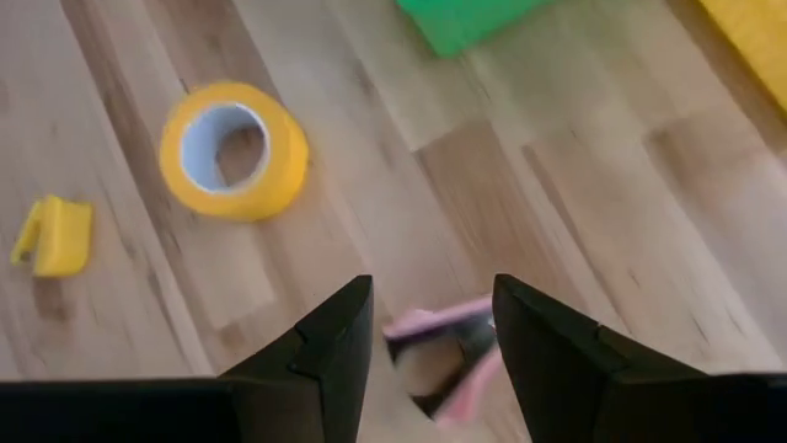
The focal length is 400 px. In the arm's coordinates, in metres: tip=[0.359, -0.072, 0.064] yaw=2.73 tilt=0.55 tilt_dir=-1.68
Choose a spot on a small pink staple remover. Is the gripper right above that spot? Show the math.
Small pink staple remover: pixel (438, 352)
Spot straight below the gripper: (454, 289)
Error right in the image ≈ -0.006 m
Error up in the image ≈ -0.026 m
Image right, in the arm's axes = (cos(yaw), sin(yaw)) = (cos(2.73), sin(2.73)) = (-0.916, 0.400)
Image up, in the arm's axes = (-sin(yaw), cos(yaw)) = (-0.400, -0.916)
Move = error right · image right + error up · image up = -0.006 · (-0.916, 0.400) + (-0.026) · (-0.400, -0.916) = (0.016, 0.021) m
Goal = tip + move = (0.359, -0.072) + (0.016, 0.021) = (0.375, -0.051) m
Distance to move = √(0.016² + 0.021²) = 0.026 m
Lined up (within 0.02 m)? 0.026 ≥ 0.02, so no
